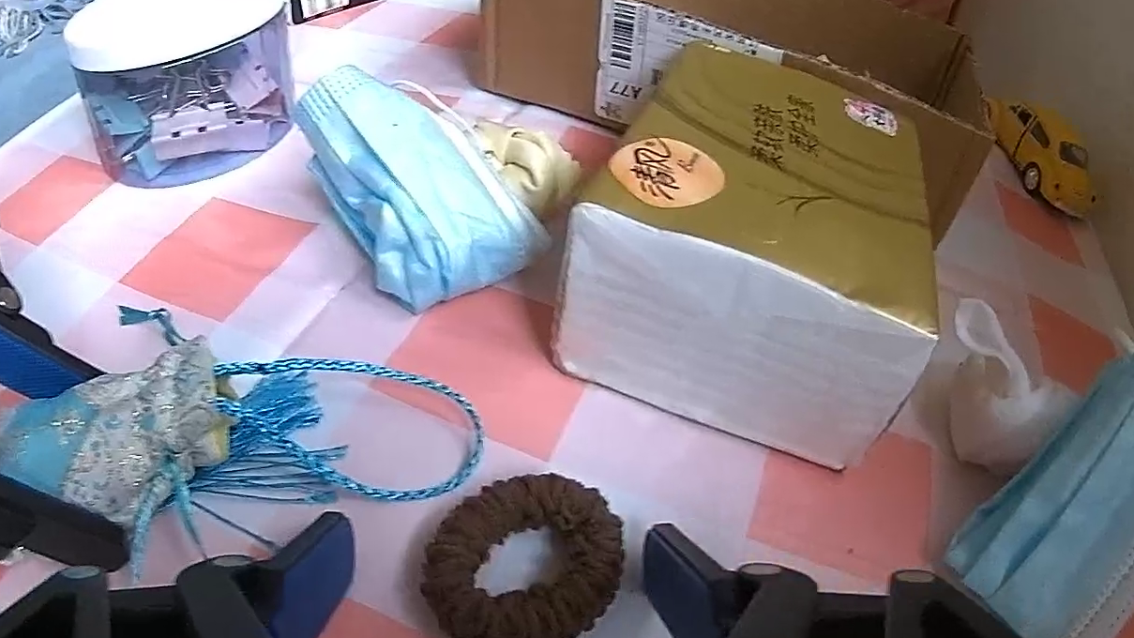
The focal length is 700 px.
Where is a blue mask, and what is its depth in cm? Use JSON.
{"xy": [407, 182], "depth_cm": 20.2}
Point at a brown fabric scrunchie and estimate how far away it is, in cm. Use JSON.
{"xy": [526, 622], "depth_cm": 14.2}
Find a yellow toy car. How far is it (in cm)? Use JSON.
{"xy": [1048, 152], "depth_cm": 29.9}
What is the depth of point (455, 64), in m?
0.342
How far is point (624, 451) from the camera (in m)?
0.186
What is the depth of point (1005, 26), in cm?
49.3
